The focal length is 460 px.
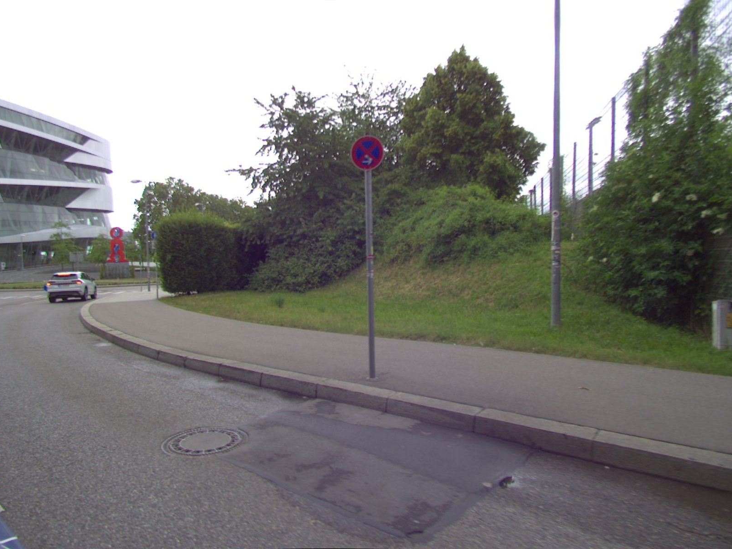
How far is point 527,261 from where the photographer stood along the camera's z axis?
14267 mm

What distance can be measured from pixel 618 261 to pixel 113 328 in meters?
12.5

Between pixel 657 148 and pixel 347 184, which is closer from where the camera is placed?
pixel 657 148

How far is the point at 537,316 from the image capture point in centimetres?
1006

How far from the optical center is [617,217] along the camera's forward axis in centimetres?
1025

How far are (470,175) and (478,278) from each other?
1277cm

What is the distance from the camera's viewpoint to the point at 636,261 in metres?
10.4

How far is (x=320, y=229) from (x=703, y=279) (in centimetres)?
1794

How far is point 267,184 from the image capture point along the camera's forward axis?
26447 mm

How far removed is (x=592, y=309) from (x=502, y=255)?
5.32 m

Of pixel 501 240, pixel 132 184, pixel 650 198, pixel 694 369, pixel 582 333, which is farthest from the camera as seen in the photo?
pixel 132 184

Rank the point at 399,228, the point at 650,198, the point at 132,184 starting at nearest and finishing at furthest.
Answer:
the point at 650,198
the point at 399,228
the point at 132,184

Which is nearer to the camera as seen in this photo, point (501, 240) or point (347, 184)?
point (501, 240)

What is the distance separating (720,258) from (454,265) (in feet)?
27.9

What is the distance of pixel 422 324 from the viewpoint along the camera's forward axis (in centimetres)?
1058

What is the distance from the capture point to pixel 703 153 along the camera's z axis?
8953 millimetres

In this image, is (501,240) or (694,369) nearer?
(694,369)

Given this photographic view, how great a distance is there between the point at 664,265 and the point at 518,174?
57.1 feet

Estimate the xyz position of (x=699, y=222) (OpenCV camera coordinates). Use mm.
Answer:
(5871, -892, 8542)

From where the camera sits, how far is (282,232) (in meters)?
24.4

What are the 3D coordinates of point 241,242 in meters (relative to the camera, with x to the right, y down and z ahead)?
(-7.16, -1.80, 25.80)

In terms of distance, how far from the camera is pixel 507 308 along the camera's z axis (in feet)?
37.9

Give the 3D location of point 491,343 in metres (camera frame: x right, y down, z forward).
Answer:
(2.04, 1.11, 7.69)
